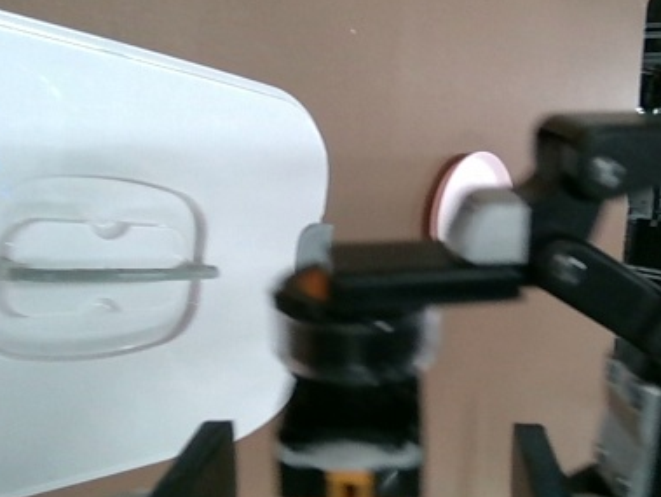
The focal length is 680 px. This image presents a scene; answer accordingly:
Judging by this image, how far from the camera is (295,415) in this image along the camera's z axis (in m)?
0.197

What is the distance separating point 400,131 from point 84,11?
0.379m

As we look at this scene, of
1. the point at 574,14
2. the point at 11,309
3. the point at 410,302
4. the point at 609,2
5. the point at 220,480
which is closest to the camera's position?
the point at 220,480

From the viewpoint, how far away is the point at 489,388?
1.025 m

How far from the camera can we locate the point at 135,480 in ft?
1.396

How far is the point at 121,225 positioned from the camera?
383 mm

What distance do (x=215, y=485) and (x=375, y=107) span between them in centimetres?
63.5

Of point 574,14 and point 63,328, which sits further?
point 574,14

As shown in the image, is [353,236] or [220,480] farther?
[353,236]

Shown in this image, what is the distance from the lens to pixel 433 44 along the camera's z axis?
0.798m

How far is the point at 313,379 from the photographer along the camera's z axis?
19.0 cm

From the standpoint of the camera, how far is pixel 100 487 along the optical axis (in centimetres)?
40.4

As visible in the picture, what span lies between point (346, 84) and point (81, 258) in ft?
1.329

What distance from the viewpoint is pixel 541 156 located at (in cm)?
18.1

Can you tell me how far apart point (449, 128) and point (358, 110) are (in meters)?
0.174

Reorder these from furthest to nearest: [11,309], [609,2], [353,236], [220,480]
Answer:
[609,2] → [353,236] → [11,309] → [220,480]

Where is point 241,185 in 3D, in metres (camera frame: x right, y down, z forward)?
(-0.055, -0.040, 0.437)

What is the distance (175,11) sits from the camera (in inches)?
21.84

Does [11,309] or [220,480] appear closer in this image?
[220,480]

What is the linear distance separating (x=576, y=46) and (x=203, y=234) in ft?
2.872

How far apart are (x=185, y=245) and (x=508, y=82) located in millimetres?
662

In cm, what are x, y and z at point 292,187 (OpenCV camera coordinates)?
(-2.5, -4.2, 46.7)

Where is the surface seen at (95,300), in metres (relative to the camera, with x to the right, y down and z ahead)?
(-0.124, 0.027, 0.380)
